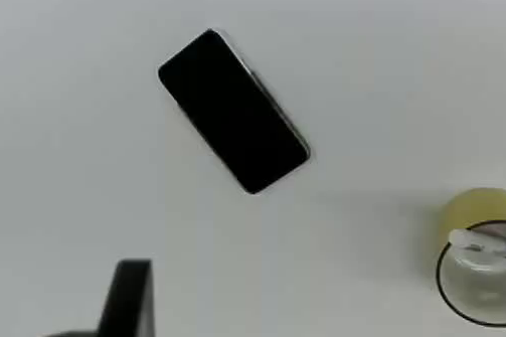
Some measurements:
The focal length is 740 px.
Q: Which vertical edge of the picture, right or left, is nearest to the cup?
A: right
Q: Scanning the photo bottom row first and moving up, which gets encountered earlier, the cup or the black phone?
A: the cup
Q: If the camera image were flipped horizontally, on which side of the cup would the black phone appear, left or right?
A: right
